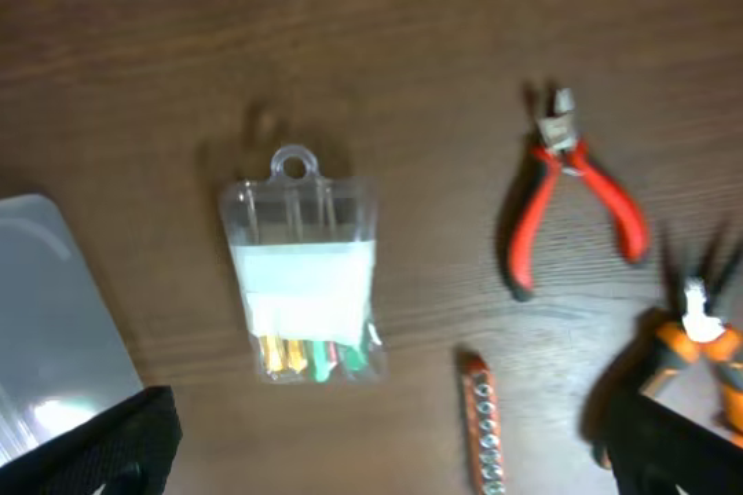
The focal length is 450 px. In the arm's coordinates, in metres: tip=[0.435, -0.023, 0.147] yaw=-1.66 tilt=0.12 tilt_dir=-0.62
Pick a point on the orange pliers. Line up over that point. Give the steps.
Orange pliers: at (560, 153)
Going straight down, the gripper lands at: (372, 228)
Error right in the image ≈ 0.095 m
Error up in the image ≈ 0.036 m
Image right, in the arm's axes = (cos(yaw), sin(yaw)) = (cos(-1.66), sin(-1.66)) = (-0.089, -0.996)
Image up, in the arm's axes = (-sin(yaw), cos(yaw)) = (0.996, -0.089)
Move = error right * image right + error up * image up = 0.095 * (-0.089, -0.996) + 0.036 * (0.996, -0.089) = (0.027, -0.098) m
Target = tip + move = (0.435, -0.023) + (0.027, -0.098) = (0.462, -0.121) m
Length of the move = sqrt(0.027^2 + (-0.098)^2) = 0.102 m
Lined up before moving (within 0.02 m)? 0.102 >= 0.02, so no
